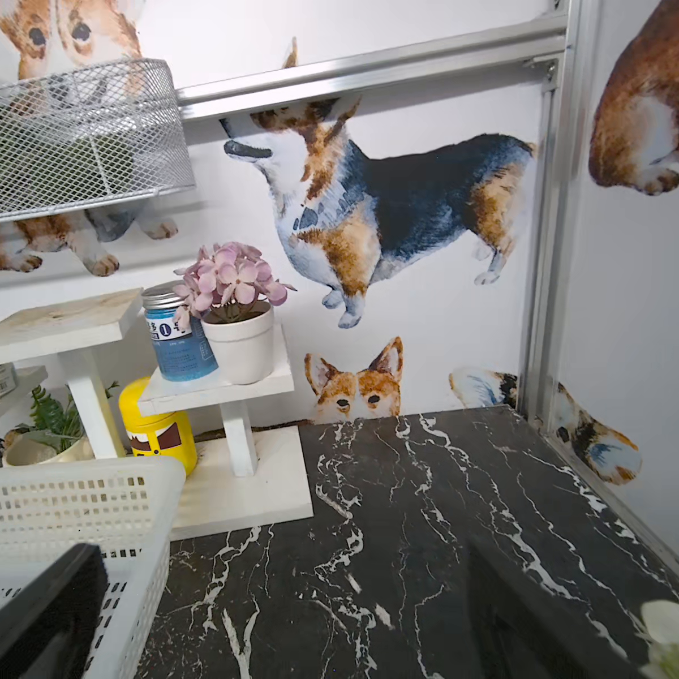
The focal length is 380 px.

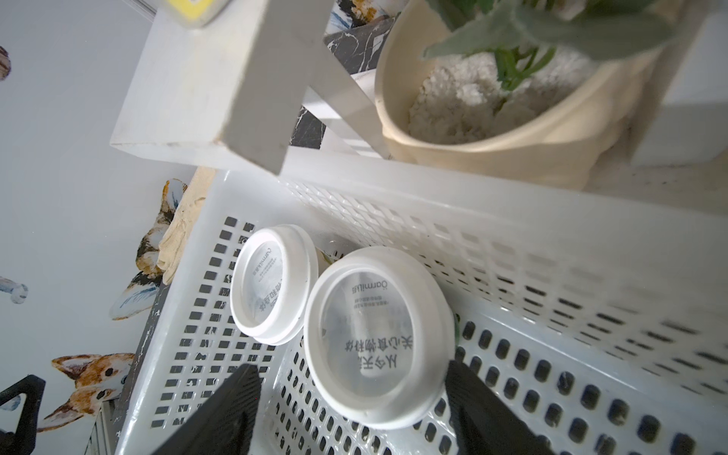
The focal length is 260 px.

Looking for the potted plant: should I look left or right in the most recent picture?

Right.

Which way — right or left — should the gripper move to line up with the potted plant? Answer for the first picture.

Left.

